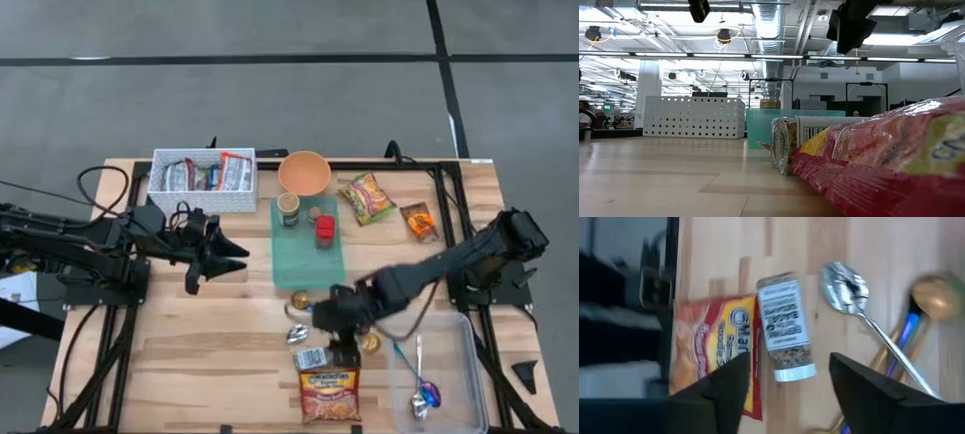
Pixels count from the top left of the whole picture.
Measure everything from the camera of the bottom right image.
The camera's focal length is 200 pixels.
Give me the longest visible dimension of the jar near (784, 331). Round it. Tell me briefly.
My estimate is 0.11 m.
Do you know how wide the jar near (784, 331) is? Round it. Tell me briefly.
Maybe 0.04 m.
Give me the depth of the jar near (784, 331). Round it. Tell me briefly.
Somewhere near 0.19 m.
